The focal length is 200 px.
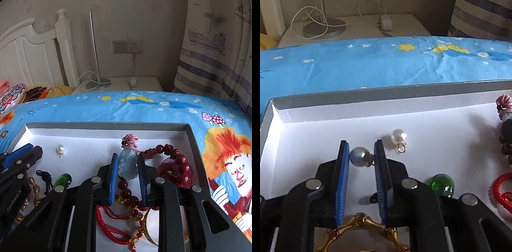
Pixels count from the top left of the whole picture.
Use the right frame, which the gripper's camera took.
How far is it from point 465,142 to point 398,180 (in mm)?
105

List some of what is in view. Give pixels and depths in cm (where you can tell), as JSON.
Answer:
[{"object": "white pearl earring", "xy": [399, 138], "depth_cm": 15.5}, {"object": "green glass stone", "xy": [440, 183]}, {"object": "nightstand", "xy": [353, 29], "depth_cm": 59.2}, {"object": "grey pearl earring", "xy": [359, 156], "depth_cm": 11.8}, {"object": "white-lined grey tray", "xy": [330, 109], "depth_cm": 16.3}]

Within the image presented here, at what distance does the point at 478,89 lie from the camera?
18.0cm

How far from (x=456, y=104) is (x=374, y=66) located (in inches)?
4.04

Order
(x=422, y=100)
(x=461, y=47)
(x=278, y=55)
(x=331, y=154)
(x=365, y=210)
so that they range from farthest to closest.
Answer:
(x=461, y=47) → (x=278, y=55) → (x=422, y=100) → (x=331, y=154) → (x=365, y=210)

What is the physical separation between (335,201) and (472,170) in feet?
0.397

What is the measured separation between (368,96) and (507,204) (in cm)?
14.8

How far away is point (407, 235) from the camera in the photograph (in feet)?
0.382

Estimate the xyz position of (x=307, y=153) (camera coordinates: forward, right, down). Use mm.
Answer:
(149, -62, 24)

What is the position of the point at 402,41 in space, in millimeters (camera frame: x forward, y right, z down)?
(262, 27, -120)

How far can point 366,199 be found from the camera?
0.132 m

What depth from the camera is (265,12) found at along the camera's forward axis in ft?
1.723

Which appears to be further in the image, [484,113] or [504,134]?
[484,113]

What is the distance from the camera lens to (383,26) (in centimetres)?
56.9

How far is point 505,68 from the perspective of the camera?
25.0cm

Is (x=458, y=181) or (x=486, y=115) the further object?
(x=486, y=115)

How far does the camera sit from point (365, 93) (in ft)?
0.526

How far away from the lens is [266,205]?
2.47 inches
